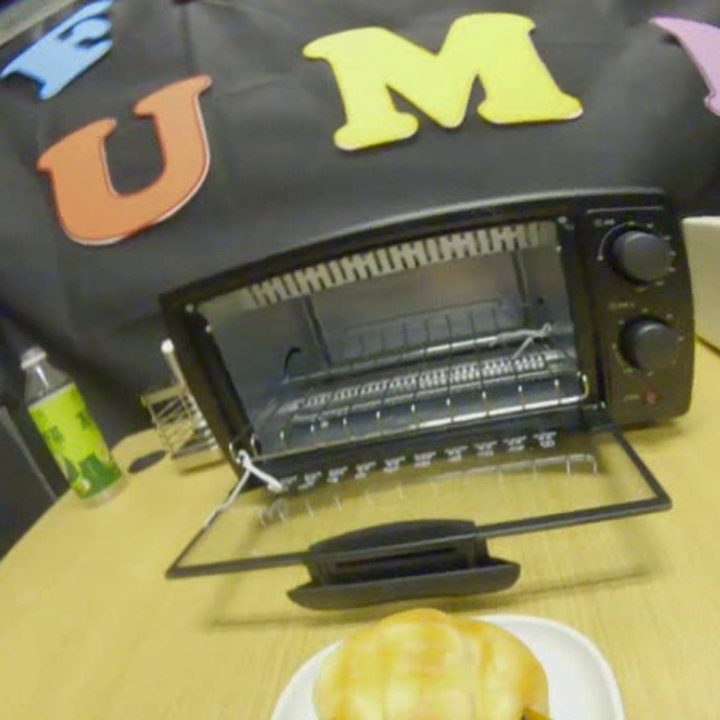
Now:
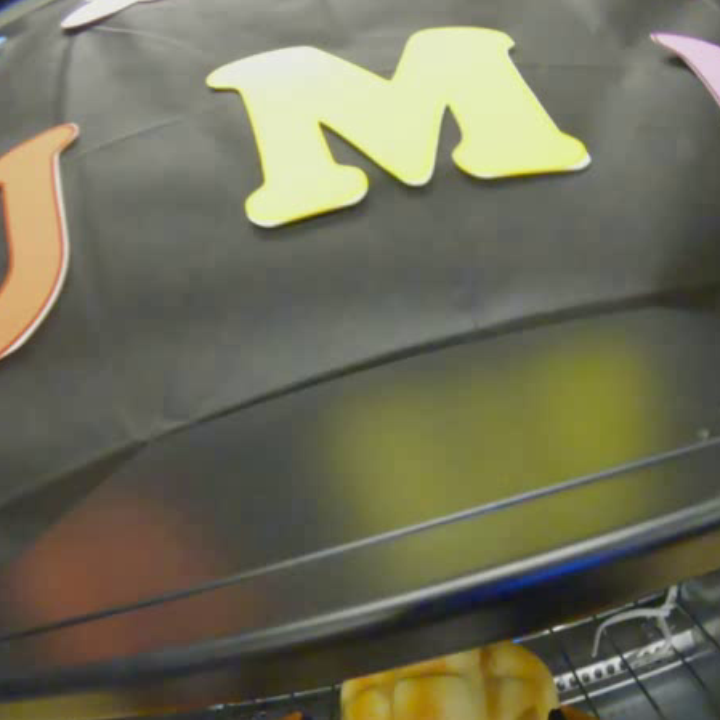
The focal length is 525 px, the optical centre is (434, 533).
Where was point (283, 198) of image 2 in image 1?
[359, 132]
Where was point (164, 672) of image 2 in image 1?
[295, 252]
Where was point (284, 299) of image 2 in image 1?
[359, 193]
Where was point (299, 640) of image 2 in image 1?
[333, 240]
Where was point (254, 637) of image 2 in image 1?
[322, 241]
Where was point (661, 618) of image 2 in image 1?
[541, 338]
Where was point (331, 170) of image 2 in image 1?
[392, 116]
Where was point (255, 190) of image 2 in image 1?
[341, 127]
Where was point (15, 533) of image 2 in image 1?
[146, 340]
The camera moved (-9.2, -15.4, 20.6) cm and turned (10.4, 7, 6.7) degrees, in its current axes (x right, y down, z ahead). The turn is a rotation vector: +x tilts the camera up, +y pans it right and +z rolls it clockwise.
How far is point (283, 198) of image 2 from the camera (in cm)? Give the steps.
Match in image 1: (359, 132)
Lens distortion: too large to triangulate
Estimated depth ≈ 36.3 cm
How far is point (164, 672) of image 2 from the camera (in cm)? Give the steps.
Match in image 1: (295, 252)
Lens distortion: too large to triangulate
Estimated depth ≈ 7.1 cm
